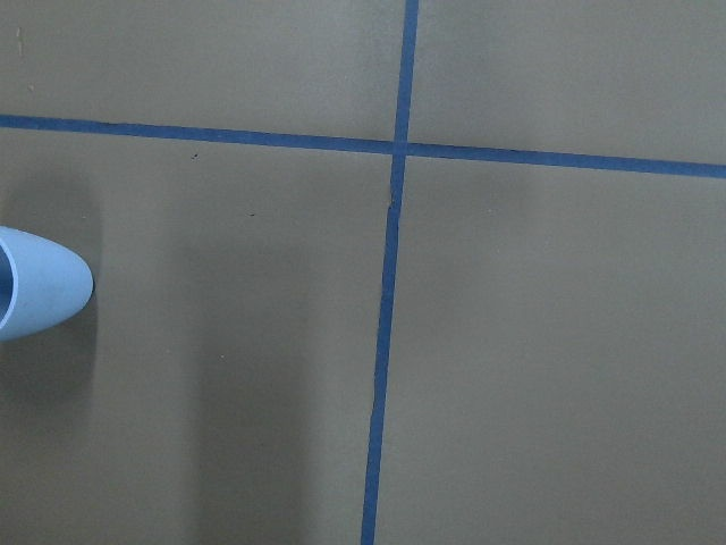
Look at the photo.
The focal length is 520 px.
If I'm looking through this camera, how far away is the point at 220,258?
41.0 cm from the camera.
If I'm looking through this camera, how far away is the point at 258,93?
41.2 cm from the camera.
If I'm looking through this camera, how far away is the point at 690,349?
39.8 cm from the camera.
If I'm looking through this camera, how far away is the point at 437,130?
40.7 cm from the camera.
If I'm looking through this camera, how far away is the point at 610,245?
40.1 cm from the camera.
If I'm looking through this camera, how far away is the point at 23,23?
41.9 cm from the camera.
